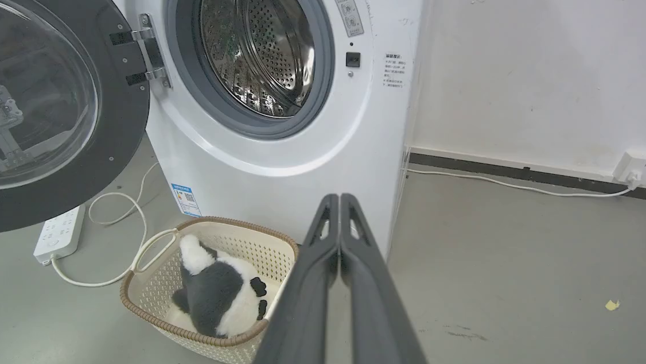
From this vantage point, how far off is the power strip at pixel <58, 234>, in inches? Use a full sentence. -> In this image, the depth of the power strip at pixel <58, 234> is roughly 31.3in.
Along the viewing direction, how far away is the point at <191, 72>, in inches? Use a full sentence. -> From where the picture was taken, the point at <191, 72> is about 22.7in away.
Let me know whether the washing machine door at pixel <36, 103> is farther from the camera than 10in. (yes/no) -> Yes
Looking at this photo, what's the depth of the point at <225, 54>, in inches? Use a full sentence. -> The camera sees the point at <225, 54> at a depth of 25.9in.
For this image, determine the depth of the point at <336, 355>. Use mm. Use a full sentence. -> The point at <336, 355> has a depth from the camera of 526mm.
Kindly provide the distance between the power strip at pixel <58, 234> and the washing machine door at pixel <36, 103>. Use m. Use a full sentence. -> The estimated distance from the washing machine door at pixel <36, 103> to the power strip at pixel <58, 234> is 0.548m.
